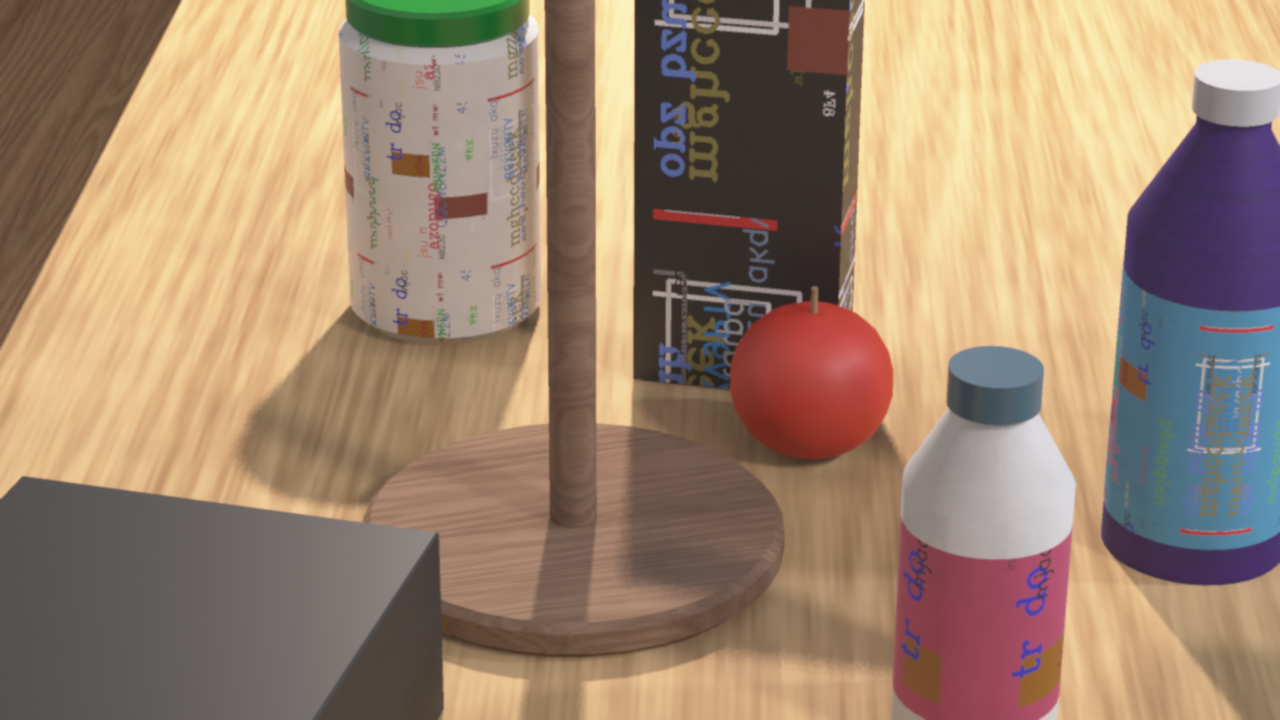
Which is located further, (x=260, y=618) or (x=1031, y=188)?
(x=1031, y=188)

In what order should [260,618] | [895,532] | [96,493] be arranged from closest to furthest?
[260,618] < [96,493] < [895,532]

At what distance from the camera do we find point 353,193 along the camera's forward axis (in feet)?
4.054

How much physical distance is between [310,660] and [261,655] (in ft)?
0.050

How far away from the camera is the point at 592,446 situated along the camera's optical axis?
42.21 inches

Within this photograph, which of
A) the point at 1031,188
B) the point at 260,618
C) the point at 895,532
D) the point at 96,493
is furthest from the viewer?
the point at 1031,188

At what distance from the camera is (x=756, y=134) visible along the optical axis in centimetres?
116.1

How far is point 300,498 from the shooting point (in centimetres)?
113.0

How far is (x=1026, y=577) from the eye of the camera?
0.939 metres

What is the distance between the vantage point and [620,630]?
1024 millimetres

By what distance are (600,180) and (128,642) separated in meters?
0.549

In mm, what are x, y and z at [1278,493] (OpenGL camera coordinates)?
(229, -48, -1070)

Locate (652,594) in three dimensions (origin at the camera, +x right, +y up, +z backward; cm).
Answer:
(0.4, -8.2, -104.1)

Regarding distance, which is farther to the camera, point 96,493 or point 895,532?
point 895,532

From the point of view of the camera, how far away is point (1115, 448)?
1079mm

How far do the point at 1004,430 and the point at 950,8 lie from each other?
2.406 feet

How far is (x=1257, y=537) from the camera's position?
1.071 metres

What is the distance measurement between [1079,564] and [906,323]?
0.209 meters

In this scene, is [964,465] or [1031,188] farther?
[1031,188]

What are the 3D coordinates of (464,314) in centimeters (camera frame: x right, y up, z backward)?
(-7.3, 1.9, -123.9)

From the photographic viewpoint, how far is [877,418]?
1.143 m

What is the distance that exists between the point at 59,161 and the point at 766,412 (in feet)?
8.751

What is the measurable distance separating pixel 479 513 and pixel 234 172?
38.0 centimetres
